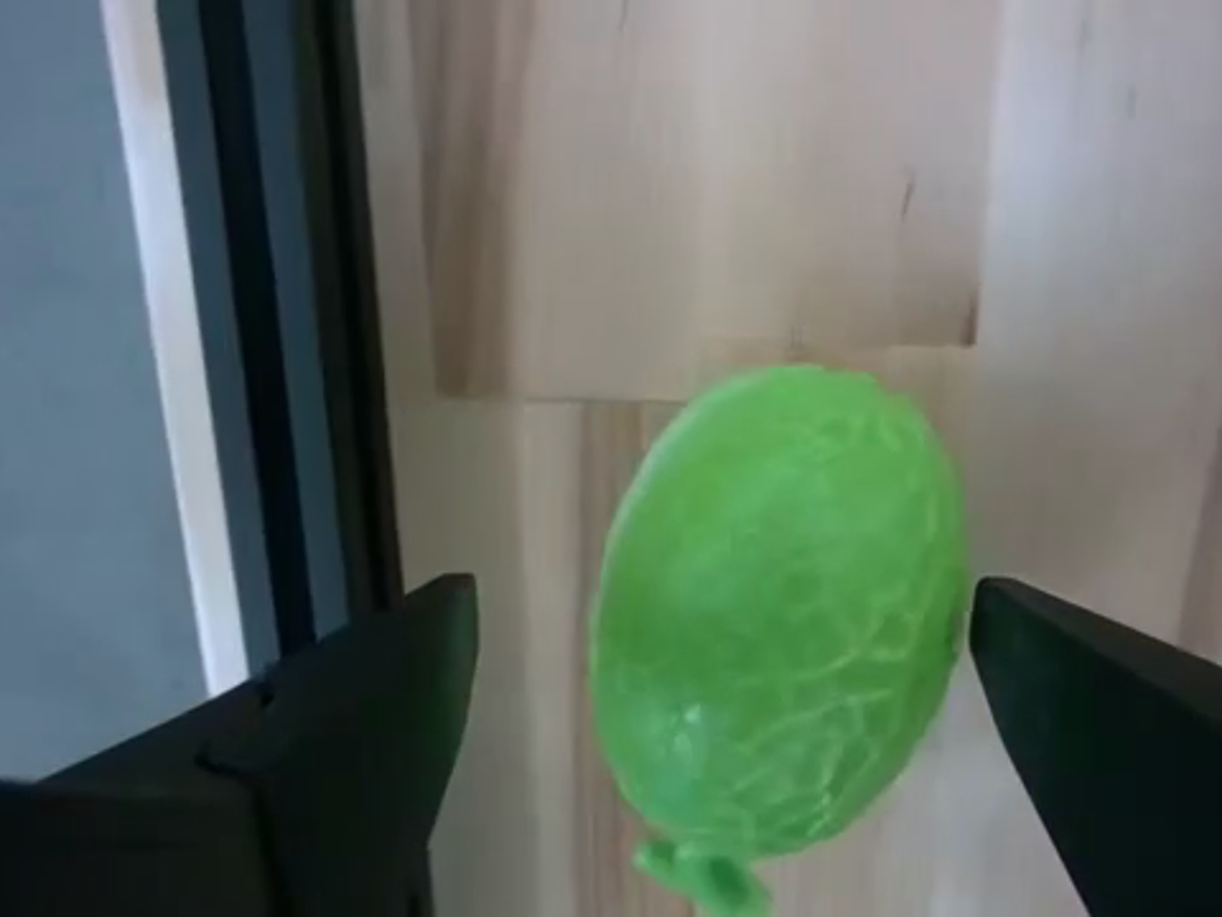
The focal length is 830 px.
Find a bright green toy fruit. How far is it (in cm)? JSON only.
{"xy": [780, 612], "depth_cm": 10.0}
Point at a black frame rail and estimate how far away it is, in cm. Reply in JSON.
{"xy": [286, 334], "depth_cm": 12.2}
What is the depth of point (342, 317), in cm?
12.6
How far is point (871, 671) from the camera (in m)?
0.100
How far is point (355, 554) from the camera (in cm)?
13.3
